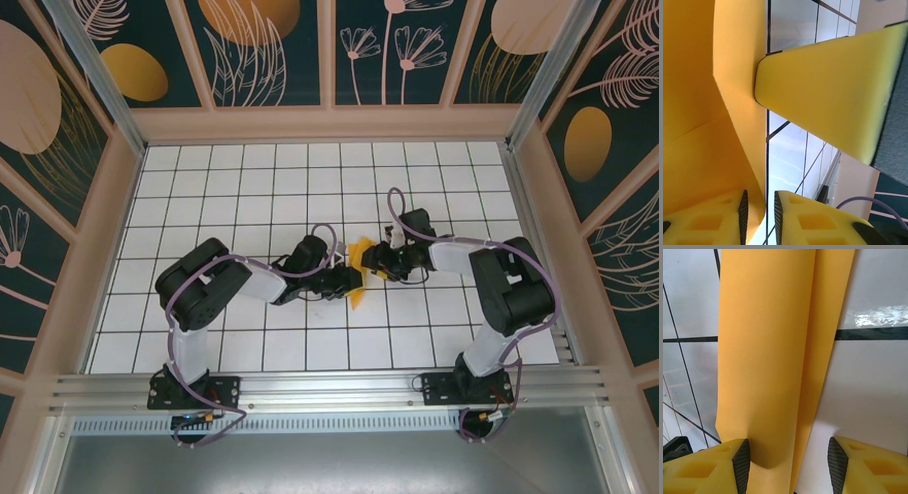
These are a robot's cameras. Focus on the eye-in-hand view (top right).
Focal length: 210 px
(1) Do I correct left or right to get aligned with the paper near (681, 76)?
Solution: left
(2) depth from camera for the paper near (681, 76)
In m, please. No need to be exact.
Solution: 0.07
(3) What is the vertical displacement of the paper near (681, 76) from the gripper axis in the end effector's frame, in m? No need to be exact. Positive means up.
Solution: +0.05
